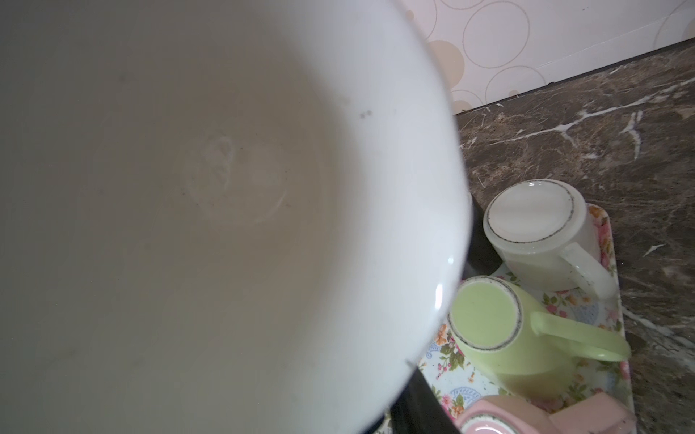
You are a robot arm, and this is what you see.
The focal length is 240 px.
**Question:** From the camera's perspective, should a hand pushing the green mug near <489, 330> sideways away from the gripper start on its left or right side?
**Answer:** left

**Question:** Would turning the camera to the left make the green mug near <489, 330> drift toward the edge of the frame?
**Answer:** yes

